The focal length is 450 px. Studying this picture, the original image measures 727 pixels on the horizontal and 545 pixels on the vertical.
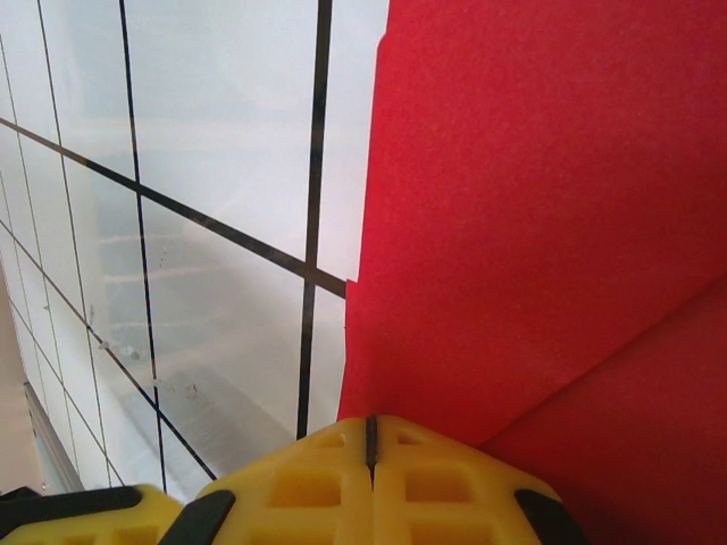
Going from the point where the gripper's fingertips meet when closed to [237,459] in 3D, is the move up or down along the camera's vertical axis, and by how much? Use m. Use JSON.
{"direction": "down", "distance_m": 0.027}

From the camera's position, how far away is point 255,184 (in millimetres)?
110

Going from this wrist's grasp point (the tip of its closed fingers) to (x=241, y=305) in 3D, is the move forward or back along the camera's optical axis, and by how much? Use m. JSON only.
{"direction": "forward", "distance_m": 0.034}

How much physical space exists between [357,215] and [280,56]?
0.127 ft

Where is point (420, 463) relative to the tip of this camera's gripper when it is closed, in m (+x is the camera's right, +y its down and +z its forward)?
(0.007, -0.005, -0.023)

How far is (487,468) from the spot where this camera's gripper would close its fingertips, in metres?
0.031

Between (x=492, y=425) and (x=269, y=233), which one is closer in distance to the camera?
(x=492, y=425)

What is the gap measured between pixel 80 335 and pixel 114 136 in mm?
166

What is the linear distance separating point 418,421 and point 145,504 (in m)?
0.067

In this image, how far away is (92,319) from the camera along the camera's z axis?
0.251 metres

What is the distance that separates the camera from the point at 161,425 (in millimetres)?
202

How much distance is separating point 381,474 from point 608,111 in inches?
2.26

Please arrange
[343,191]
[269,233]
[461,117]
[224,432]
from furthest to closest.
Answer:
1. [224,432]
2. [269,233]
3. [343,191]
4. [461,117]

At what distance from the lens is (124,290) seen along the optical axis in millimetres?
200

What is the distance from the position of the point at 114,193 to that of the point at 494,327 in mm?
174

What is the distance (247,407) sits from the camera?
0.138m

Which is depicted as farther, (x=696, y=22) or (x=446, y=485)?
(x=446, y=485)

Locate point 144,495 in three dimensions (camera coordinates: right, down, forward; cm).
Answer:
(-5.1, 5.1, 10.3)

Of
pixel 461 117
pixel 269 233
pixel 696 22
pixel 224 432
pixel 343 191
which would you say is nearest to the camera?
pixel 696 22

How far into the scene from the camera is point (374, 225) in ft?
0.269

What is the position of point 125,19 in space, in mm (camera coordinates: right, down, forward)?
(-77, -83, 143)

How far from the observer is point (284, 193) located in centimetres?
10.3

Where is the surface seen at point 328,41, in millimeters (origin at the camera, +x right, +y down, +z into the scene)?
(-6, -44, 84)

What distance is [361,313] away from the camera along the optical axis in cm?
8.9

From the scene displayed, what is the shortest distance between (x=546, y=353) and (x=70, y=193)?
0.249 m

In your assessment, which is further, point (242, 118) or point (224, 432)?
point (224, 432)

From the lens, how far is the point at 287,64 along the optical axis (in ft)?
0.305
